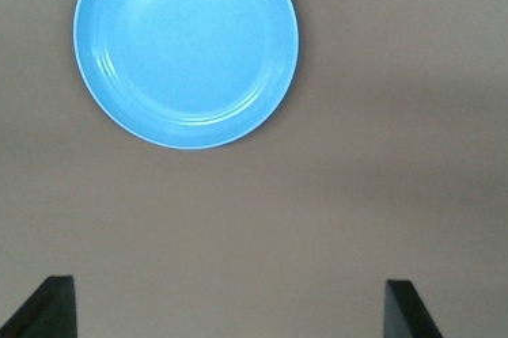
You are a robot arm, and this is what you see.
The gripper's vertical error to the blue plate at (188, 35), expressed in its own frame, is 82 millimeters up.
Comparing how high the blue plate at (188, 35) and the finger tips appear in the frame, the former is higher.
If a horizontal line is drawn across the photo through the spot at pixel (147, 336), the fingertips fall above it.
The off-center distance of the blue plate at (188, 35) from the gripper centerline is 61 millimeters left.
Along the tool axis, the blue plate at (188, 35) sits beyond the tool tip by 331 millimeters.
